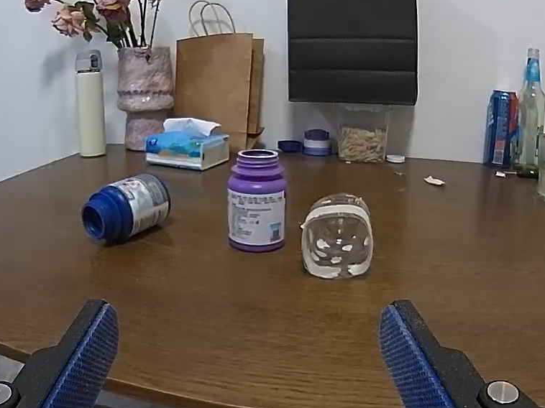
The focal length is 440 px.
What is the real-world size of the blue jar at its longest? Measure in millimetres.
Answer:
close to 109 mm
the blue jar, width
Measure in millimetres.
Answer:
About 64 mm.
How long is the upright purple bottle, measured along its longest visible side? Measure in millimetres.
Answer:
It measures roughly 107 mm.
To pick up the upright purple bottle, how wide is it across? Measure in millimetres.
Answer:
Approximately 60 mm.
